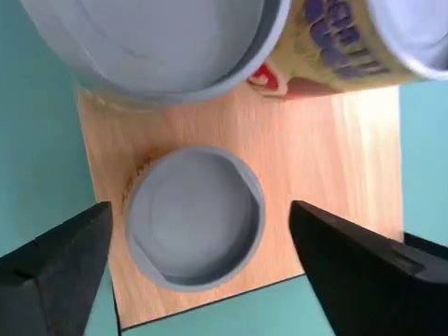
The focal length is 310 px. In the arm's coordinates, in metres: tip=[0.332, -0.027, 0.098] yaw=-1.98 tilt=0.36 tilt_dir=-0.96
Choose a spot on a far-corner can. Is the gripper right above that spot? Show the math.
Far-corner can: at (359, 45)
Spot straight below the gripper: (192, 206)
Error right in the image ~ 0.041 m
Error up in the image ~ 0.057 m
Image right, in the arm's axes = (cos(yaw), sin(yaw)) = (cos(-1.98), sin(-1.98)) = (-0.398, -0.917)
Image up, in the arm's axes = (-sin(yaw), cos(yaw)) = (0.917, -0.398)
Move = error right * image right + error up * image up = 0.041 * (-0.398, -0.917) + 0.057 * (0.917, -0.398) = (0.036, -0.060) m
Goal = tip + move = (0.332, -0.027) + (0.036, -0.060) = (0.368, -0.087) m
Length of the move = sqrt(0.036**2 + (-0.060)**2) = 0.070 m
Lined up (within 0.02 m)? 0.070 >= 0.02, so no
